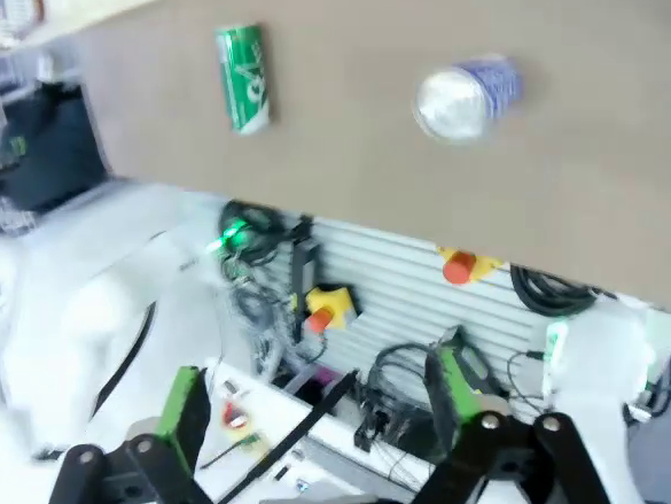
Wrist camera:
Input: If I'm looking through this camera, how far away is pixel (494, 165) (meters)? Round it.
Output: 0.39 meters
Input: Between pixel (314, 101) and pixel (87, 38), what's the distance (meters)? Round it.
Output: 0.58 meters
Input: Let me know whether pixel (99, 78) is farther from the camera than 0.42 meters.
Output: yes
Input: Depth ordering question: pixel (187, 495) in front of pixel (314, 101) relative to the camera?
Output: yes
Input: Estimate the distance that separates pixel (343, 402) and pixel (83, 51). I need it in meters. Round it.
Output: 1.00 meters
